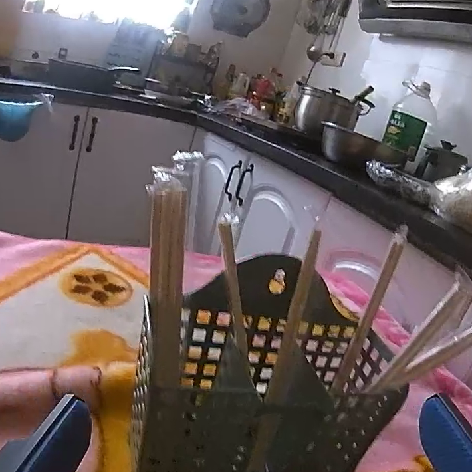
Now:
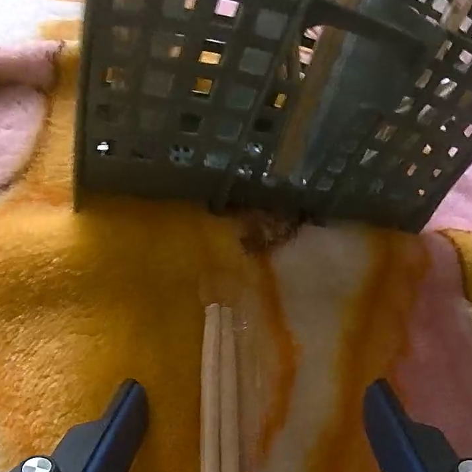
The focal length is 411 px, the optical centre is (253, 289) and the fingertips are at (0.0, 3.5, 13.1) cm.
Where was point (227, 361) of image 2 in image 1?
out of view
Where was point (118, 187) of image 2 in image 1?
out of view
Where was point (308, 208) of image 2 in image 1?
out of view
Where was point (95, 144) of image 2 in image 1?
out of view
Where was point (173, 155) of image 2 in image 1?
out of view
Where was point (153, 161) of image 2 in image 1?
out of view
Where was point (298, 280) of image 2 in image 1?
out of view
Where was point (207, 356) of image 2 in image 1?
out of view
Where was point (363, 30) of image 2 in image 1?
[287, 411]
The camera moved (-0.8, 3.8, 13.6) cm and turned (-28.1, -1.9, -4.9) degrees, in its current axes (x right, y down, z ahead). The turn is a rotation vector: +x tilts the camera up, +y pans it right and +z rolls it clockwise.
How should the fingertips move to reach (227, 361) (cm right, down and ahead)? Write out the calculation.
Match in image 1: out of view, so can't triangulate
Depth by eye ≈ 12.9 cm
Right of the camera = (x − centre x) × depth ÷ focal length = (227 − 253) × 12.9 ÷ 411 = -0.8 cm
Down from the camera = (y − centre y) × depth ÷ focal length = (361 − 289) × 12.9 ÷ 411 = 2.3 cm
Offset = (right, down, depth) − fingertips = (-0.8, 2.3, 12.9) − (0.0, 3.5, 13.1) = (-0.8, -1.2, -0.2) cm
Between the fingers? maybe
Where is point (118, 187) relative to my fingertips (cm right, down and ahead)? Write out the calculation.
Match in image 1: out of view, so can't triangulate
Depth by eye ≈ 14.8 cm
Right of the camera ≈ -5.2 cm
Down from the camera ≈ -3.9 cm
Offset = (right, down, depth) − fingertips = (-5.2, -3.9, 14.8) − (0.0, 3.5, 13.1) = (-5.2, -7.4, 1.7) cm
Between the fingers? no
